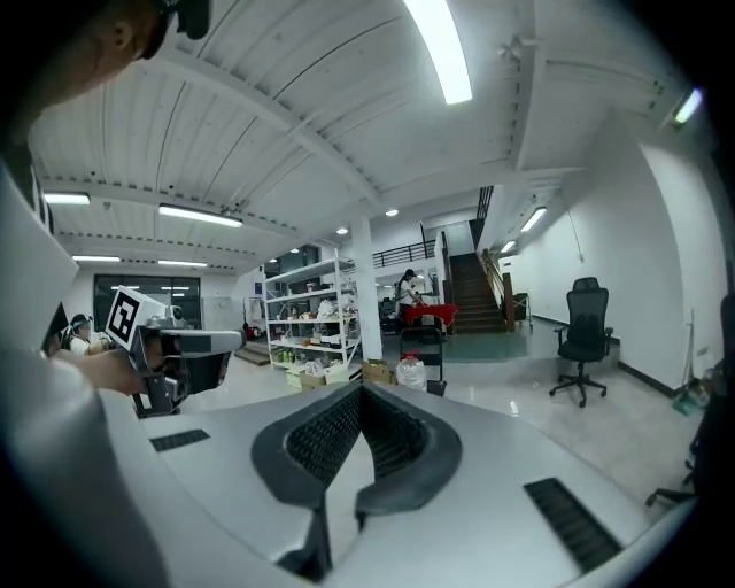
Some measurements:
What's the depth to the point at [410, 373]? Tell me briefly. Somewhere near 4.7 ft.
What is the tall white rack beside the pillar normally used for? It is normally used for storing and organising items on its shelves.
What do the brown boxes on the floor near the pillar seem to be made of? Cardboard
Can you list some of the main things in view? Gripper, shelves, staircase, office chairs, boxes, people, ceiling lights
